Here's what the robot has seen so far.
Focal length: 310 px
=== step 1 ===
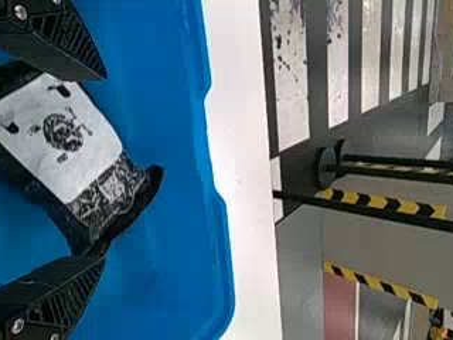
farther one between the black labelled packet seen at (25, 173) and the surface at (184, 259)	surface at (184, 259)
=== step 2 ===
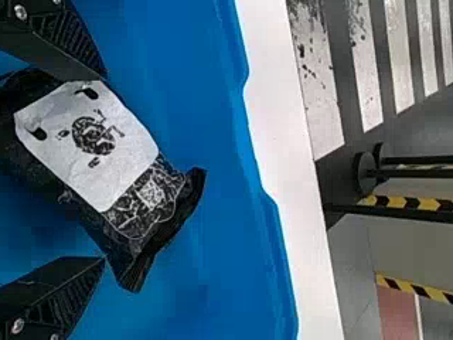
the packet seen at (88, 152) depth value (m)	0.16
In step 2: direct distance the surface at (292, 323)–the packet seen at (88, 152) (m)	0.19
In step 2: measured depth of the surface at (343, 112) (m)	2.08
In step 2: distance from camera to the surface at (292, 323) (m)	0.23
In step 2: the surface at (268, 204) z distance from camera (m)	0.21
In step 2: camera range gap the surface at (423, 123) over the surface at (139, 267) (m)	3.21
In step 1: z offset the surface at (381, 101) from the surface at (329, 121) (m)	0.99
